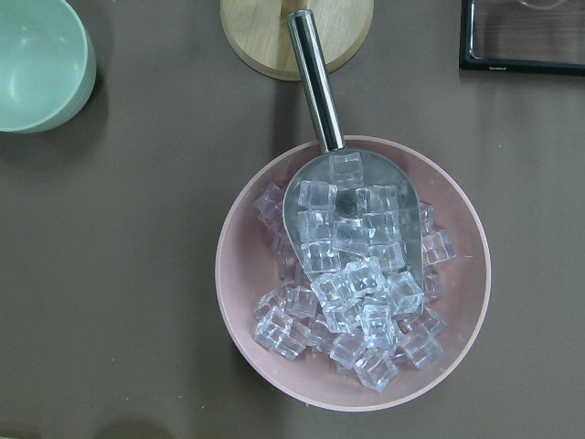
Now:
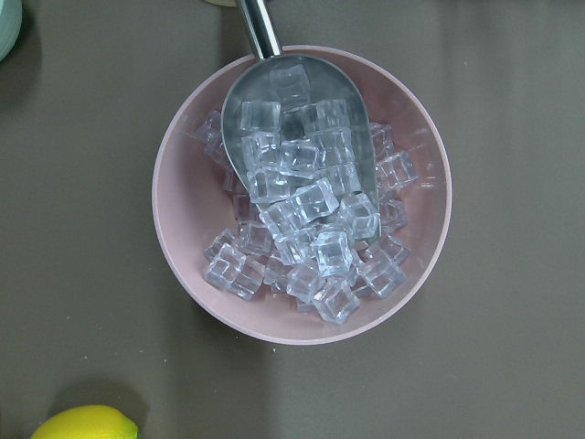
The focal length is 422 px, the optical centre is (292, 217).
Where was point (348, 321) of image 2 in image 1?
[387, 390]
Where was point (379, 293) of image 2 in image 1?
[417, 364]
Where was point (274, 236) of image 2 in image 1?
[322, 304]
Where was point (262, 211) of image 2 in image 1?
[312, 281]
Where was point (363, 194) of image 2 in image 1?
[407, 272]
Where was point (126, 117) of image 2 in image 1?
[182, 175]
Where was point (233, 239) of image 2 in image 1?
[279, 299]
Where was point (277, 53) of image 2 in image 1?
[340, 146]
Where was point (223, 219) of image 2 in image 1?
[269, 278]
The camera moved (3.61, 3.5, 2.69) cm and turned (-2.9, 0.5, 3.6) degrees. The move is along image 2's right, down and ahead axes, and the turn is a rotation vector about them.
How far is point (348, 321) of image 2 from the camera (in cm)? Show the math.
Match in image 1: (387, 390)
Lens distortion: small
With the camera's turn undone = (387, 390) rotated by (2.9, -0.5, -3.6) degrees = (391, 359)
Disparity in x = 391 - 348 = 43 px
Pixels from centre = 391 - 292 = 99 px
Depth = (focal length · move right - pixels from centre · move ahead) / disparity = (422 · 3.61 - 99 · 2.69) / 43 = (1523.42 - 266.31) / 43 = 1257.11 / 43 = 29.2 cm
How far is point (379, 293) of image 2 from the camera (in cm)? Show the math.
Match in image 1: (417, 364)
Lens distortion: small
With the camera's turn undone = (417, 364) rotated by (2.9, -0.5, -3.6) degrees = (419, 332)
Disparity in x = 419 - 379 = 40 px
Pixels from centre = 419 - 292 = 127 px
Depth = (focal length · move right - pixels from centre · move ahead) / disparity = (422 · 3.61 - 127 · 2.69) / 40 = (1523.42 - 341.63) / 40 = 1181.79 / 40 = 29.5 cm
